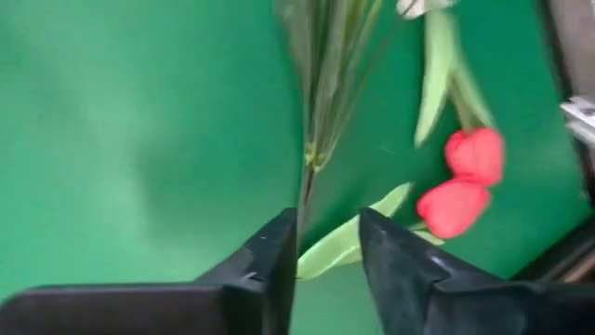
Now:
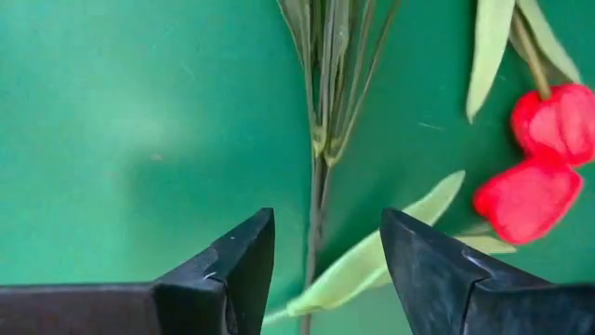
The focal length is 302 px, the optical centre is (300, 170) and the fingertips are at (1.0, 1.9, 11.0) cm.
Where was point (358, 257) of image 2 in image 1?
[333, 239]
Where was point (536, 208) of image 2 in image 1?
[458, 213]
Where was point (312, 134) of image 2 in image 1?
[305, 148]
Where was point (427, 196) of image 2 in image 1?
[383, 199]
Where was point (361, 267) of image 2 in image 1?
[334, 247]
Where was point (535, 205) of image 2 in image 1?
[458, 211]
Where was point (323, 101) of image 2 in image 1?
[316, 125]
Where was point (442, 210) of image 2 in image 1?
[393, 210]
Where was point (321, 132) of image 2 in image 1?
[312, 147]
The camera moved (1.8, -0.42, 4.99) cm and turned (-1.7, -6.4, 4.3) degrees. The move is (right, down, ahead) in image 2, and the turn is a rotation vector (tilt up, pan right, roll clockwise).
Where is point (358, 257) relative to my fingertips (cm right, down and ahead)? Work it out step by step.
Match in image 1: (333, 239)
Lens distortion: small
Without the rotation = (333, 239) rotated by (1.7, 6.4, -4.3) degrees = (372, 227)
Disparity in y = 227 − 257 = -30 px
Pixels from centre = 227 − 170 = 57 px
Depth = (focal length × move down − pixels from centre × move ahead) / disparity = (302 × (-0.42) − 57 × 4.99) / (-30) = (-126.84 − 284.43) / (-30) = -411.27 / (-30) = 13.7 cm
Right of the camera = (x − centre x) × depth / focal length = (358 − 300) × 13.7 / 302 = 2.6 cm
Down from the camera = (y − centre y) × depth / focal length = (257 − 170) × 13.7 / 302 = 3.9 cm
Offset = (right, down, depth) − fingertips = (2.6, 3.9, 13.7) − (1.0, 1.9, 11.0) = (1.6, 2.0, 2.7) cm
Between the fingers? no
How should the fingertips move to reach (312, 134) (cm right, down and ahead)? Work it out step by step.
Match in image 1: (305, 148)
Lens distortion: small
Without the rotation = (305, 148) rotated by (1.7, 6.4, -4.3) degrees = (337, 137)
Disparity in x = 337 − 312 = 25 px
Pixels from centre = 337 − 300 = 37 px
Depth = (focal length × move right − pixels from centre × move ahead) / disparity = (302 × 1.8 − 37 × 4.99) / 25 = (543.6 − 184.63) / 25 = 358.97 / 25 = 14.4 cm
Right of the camera = (x − centre x) × depth / focal length = (312 − 300) × 14.4 / 302 = 0.6 cm
Down from the camera = (y − centre y) × depth / focal length = (134 − 170) × 14.4 / 302 = -1.7 cm
Offset = (right, down, depth) − fingertips = (0.6, -1.7, 14.4) − (1.0, 1.9, 11.0) = (-0.4, -3.6, 3.4) cm
Between the fingers? no
